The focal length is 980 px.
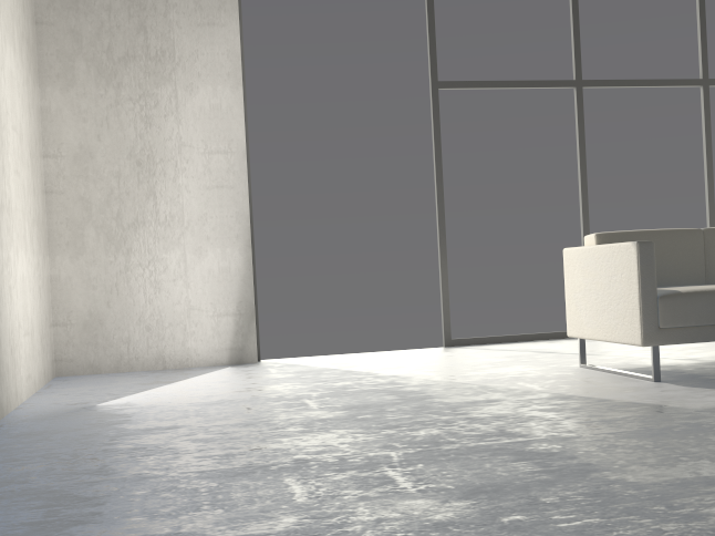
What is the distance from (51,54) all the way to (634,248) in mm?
3696

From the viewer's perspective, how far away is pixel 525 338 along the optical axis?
21.7ft

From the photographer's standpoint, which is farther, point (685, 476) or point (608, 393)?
point (608, 393)

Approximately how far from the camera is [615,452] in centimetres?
260

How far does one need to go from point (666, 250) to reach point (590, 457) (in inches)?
94.1

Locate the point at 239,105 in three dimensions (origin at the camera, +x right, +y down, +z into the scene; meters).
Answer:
(-0.73, -1.00, 6.11)

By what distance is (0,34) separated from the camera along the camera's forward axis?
4.60 metres

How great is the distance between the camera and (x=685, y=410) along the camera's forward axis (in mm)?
3250

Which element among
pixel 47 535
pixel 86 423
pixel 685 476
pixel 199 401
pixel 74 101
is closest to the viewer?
pixel 47 535

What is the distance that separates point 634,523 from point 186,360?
175 inches

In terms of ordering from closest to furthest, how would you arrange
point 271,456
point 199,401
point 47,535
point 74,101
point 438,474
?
point 47,535
point 438,474
point 271,456
point 199,401
point 74,101

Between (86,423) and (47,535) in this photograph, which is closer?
(47,535)

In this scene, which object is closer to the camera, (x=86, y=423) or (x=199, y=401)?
(x=86, y=423)

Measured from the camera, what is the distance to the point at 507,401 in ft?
12.2

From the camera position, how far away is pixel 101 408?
4237 mm

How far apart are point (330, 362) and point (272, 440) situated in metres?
2.71

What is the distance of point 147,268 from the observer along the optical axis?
5992 millimetres

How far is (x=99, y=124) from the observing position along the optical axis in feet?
19.5

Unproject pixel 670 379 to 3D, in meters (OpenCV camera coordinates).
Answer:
(1.33, 0.47, 4.11)

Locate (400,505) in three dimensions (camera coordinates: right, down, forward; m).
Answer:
(0.09, 0.52, 2.15)

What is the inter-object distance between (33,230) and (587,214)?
359cm

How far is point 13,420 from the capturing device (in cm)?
400

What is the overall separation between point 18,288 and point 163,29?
6.86 ft
